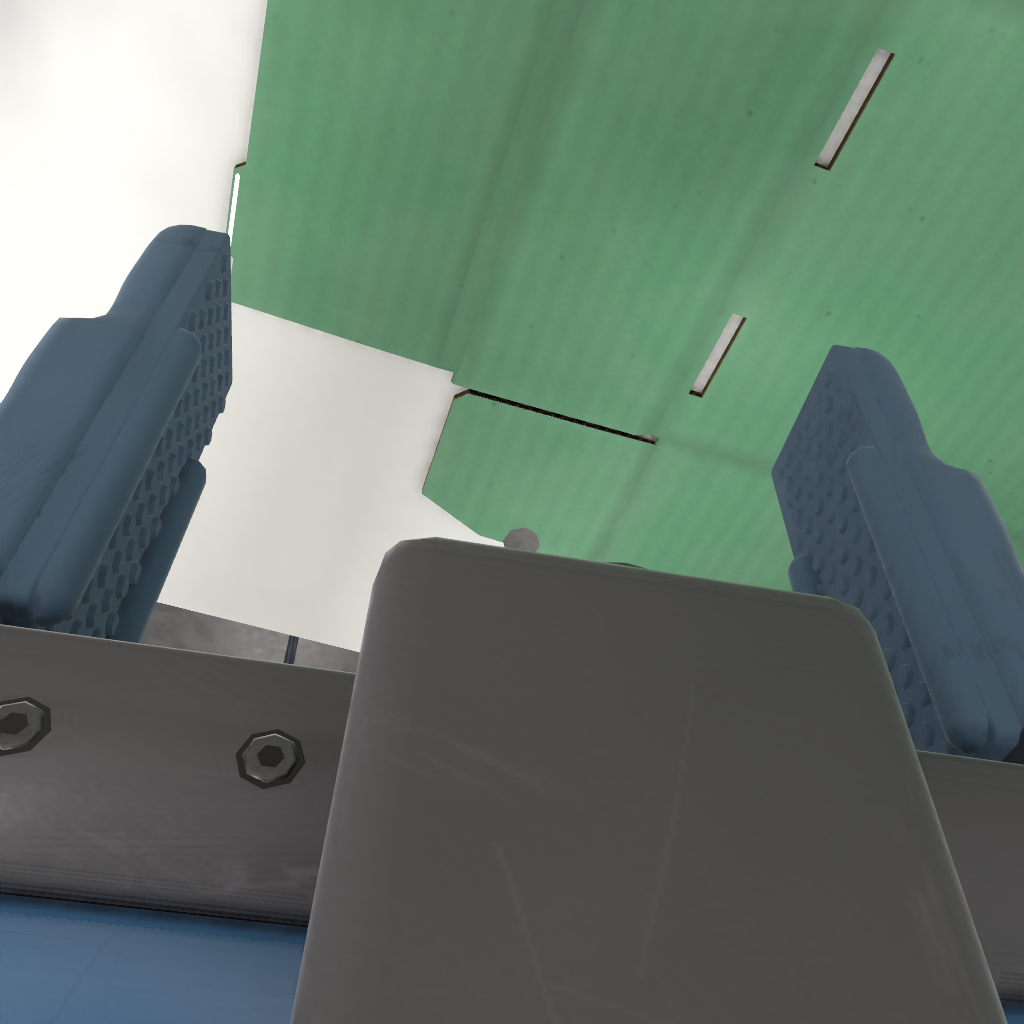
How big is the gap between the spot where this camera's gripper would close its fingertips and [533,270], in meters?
0.13

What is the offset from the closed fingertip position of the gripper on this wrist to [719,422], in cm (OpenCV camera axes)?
(6.6, -0.5, 15.4)

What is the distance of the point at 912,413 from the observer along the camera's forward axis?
140 millimetres

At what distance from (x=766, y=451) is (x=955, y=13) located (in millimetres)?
136

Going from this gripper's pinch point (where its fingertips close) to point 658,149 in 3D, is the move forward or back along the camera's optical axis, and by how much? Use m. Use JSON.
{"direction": "forward", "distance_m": 0.094}

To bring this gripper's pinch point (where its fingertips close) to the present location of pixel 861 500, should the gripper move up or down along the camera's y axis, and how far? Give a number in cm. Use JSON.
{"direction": "down", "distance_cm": 2.3}

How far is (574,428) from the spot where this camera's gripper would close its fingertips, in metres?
0.16

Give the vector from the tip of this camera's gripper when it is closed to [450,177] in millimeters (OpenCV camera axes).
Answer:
(-19, -66, 101)

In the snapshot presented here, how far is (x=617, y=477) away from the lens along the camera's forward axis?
12.89 inches

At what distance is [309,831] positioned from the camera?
65mm

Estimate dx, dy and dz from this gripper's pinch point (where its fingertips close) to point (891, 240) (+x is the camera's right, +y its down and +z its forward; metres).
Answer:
(0.105, -0.052, 0.110)

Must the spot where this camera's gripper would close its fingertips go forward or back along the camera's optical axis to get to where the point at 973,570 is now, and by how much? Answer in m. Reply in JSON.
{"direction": "back", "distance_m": 0.042}

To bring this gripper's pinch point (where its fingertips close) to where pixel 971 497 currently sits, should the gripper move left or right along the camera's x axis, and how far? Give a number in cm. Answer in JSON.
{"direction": "right", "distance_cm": 5.9}

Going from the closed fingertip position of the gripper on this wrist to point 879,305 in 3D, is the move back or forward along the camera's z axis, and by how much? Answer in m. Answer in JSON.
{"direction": "forward", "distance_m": 0.124}

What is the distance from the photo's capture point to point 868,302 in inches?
11.00

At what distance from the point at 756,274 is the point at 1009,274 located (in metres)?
0.07

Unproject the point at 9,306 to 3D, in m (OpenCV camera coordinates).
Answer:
(-0.155, -0.063, 0.291)

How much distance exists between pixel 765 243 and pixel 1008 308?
7.7 centimetres

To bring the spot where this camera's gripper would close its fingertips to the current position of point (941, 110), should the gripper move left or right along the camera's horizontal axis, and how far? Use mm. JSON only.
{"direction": "right", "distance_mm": 108}

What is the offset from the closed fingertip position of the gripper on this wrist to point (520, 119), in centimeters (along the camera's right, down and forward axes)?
(0.0, -7.8, 9.0)
